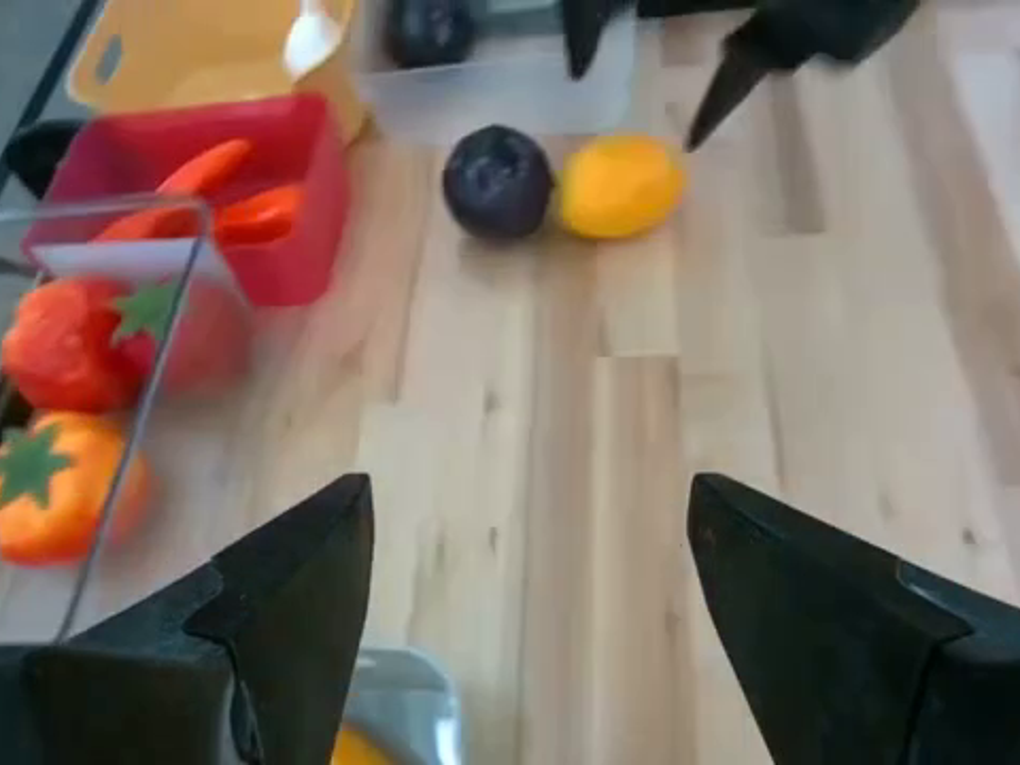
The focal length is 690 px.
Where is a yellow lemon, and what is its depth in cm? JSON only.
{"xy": [623, 177], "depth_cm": 38.5}
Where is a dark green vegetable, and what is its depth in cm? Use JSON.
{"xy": [496, 177], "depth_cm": 39.6}
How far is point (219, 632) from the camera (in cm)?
6.1
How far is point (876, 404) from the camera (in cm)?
34.0
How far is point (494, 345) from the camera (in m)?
0.400
